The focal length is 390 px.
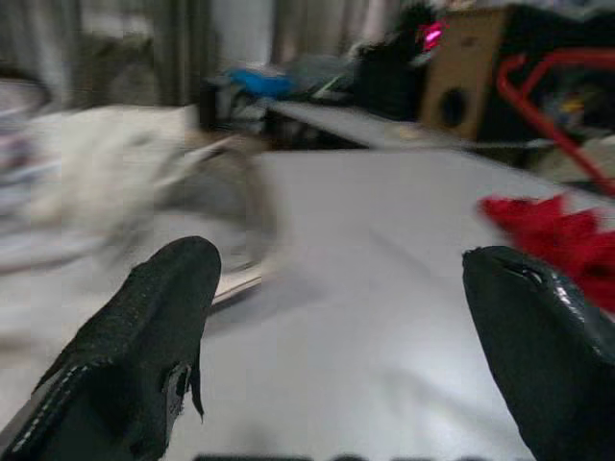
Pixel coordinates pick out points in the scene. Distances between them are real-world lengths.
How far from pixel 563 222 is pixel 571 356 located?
428 mm

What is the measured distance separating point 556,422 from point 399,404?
18.5 centimetres

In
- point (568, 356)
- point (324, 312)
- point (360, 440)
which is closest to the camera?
point (568, 356)

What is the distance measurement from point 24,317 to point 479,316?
22.8 cm

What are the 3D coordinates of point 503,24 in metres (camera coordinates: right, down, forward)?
(0.461, -0.487, 0.909)

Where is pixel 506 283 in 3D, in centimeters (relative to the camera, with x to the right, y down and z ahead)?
(4.1, 1.1, 7.9)

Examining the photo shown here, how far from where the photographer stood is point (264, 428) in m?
0.21

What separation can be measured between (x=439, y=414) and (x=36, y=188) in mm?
289

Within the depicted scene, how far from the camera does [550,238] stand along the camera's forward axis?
0.41 metres

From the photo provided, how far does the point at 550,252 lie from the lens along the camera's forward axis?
1.316 ft

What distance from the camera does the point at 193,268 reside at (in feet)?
0.27

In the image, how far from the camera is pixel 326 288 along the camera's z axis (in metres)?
0.34

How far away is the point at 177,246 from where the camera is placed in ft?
0.28

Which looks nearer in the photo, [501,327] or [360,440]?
[501,327]

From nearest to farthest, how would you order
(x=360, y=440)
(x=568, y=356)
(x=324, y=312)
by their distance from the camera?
(x=568, y=356), (x=360, y=440), (x=324, y=312)

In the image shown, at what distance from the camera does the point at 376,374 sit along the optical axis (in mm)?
257

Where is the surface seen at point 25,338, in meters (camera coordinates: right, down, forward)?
(-0.145, 0.055, 0.203)

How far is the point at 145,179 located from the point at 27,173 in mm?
73

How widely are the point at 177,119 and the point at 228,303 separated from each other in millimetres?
179

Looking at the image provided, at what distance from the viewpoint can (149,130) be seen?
12.61 inches

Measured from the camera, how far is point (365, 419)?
0.23 m

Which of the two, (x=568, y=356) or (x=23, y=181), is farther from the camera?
(x=23, y=181)

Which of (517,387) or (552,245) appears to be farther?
(552,245)
